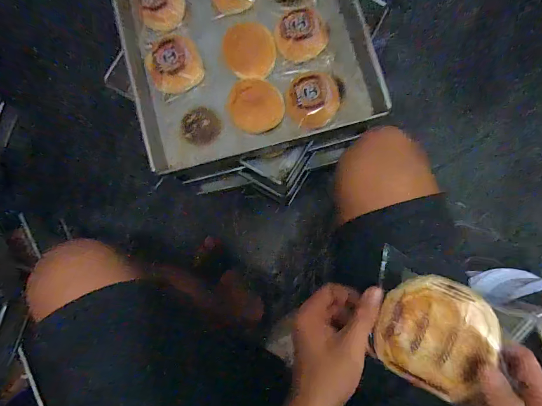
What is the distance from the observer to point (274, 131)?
56.8 cm

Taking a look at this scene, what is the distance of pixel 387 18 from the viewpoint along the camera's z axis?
559mm

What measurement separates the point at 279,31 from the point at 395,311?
526 mm

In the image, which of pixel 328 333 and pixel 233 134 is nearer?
pixel 328 333

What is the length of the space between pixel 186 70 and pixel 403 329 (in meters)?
0.549

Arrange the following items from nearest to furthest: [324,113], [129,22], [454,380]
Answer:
[454,380], [324,113], [129,22]

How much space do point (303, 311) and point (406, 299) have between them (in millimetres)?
104

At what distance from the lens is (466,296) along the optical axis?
26.1cm

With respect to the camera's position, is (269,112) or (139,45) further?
(139,45)

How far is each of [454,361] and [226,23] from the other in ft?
2.096

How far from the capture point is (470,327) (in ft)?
0.838

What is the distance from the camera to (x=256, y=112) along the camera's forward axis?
55.5cm

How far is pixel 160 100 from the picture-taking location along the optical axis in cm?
57.7

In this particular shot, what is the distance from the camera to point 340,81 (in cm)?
57.0

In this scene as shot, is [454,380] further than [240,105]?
No

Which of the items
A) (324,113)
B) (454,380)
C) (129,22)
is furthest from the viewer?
(129,22)

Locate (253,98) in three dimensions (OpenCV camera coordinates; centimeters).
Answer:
(-3.0, -18.3, 55.0)

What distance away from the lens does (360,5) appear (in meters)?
0.555

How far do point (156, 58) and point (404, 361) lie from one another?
23.59 inches

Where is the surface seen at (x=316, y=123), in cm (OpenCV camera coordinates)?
(8.1, -14.1, 55.2)

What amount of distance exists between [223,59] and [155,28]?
0.473ft

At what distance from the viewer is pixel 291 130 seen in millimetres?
563

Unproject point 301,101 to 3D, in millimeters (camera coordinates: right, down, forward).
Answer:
(54, -175, 542)
